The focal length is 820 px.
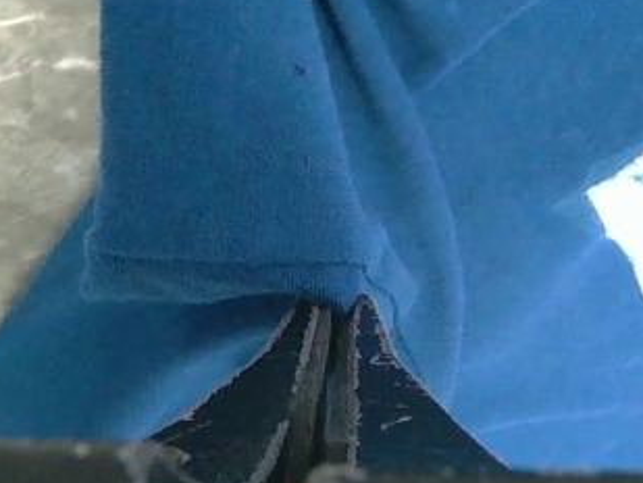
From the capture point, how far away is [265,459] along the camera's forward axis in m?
0.076

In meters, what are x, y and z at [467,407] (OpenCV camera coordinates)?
(0.051, 0.057, 0.282)

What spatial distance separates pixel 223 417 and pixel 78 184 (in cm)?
12.1

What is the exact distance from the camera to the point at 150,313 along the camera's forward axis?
191 millimetres

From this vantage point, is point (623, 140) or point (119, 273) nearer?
point (119, 273)

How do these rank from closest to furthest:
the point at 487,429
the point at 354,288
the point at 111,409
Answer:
the point at 354,288 < the point at 111,409 < the point at 487,429

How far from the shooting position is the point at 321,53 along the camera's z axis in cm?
16.4

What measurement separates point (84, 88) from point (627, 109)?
136 mm

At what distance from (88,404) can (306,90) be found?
9.6cm

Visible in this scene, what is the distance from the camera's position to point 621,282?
272mm

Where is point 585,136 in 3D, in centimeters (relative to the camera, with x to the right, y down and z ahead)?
(7.1, -2.8, 21.4)

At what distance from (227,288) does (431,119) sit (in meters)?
0.074

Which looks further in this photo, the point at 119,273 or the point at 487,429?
the point at 487,429

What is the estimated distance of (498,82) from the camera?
201 mm

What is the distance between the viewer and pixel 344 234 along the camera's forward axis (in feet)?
0.518

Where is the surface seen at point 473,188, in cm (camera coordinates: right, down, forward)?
(4.1, -1.4, 21.8)

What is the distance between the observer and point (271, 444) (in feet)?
0.264

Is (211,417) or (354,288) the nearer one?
(211,417)

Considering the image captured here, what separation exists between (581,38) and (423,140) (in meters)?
0.048

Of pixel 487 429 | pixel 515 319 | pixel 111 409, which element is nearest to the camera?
pixel 111 409

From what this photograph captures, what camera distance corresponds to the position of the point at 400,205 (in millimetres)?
207

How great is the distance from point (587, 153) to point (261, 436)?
6.35 inches

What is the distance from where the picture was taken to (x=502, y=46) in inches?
7.69
